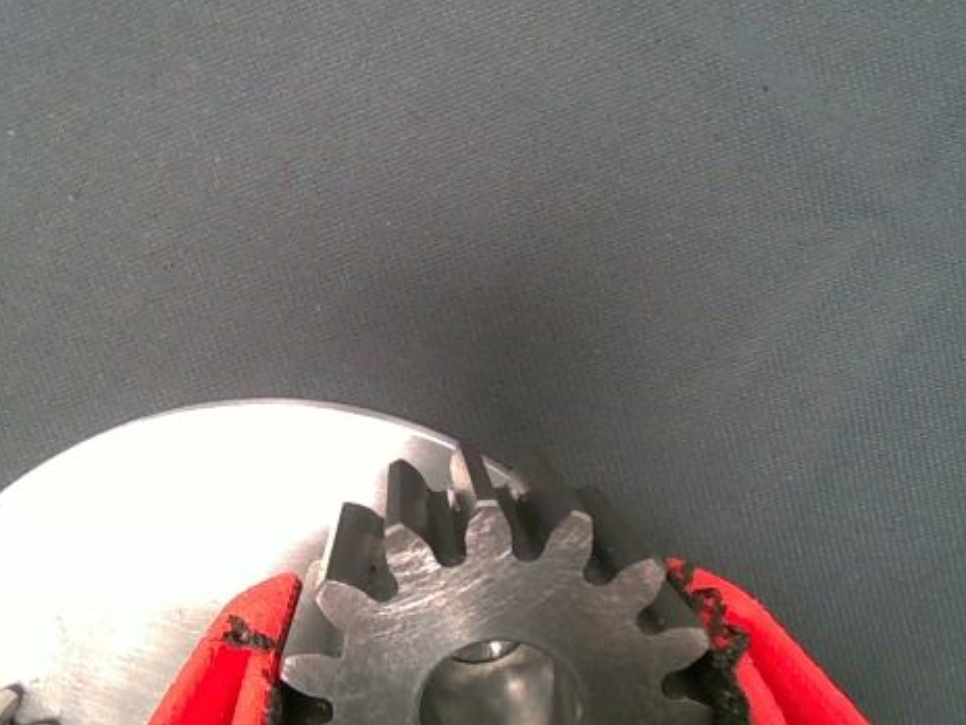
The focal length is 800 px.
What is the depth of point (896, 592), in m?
0.137
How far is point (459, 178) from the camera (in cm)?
12.2
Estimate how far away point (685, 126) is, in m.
0.123
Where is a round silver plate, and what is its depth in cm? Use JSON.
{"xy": [78, 590], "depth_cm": 12.2}
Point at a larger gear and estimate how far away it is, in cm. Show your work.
Pixel: (461, 632)
Edges: (340, 646), (709, 724)
Apparent size = sqrt((709 - 340)^2 + (724 - 646)^2) = 377 px
Real size: about 3.6 cm
Distance from the camera = focal length * real size / apparent size = 800 * 3.6 / 377 = 7.6 cm
